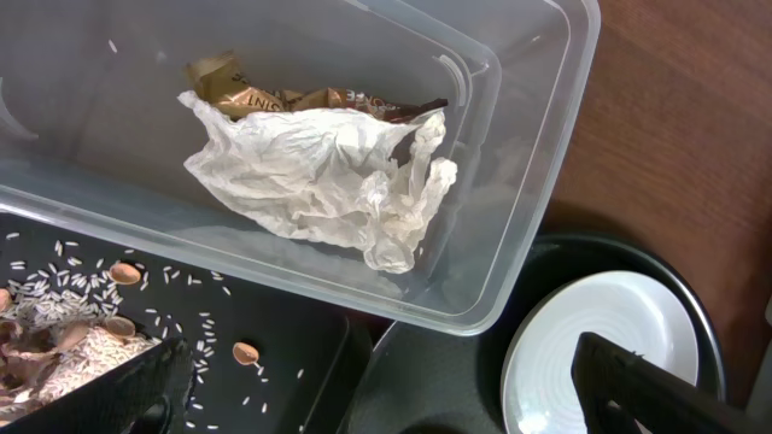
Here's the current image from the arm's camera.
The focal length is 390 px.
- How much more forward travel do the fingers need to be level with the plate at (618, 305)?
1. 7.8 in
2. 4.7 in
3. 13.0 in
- 1. 7.8 in
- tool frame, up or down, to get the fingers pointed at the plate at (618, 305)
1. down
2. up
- 1. down
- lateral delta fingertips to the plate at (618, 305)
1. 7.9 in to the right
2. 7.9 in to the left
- 1. 7.9 in to the right
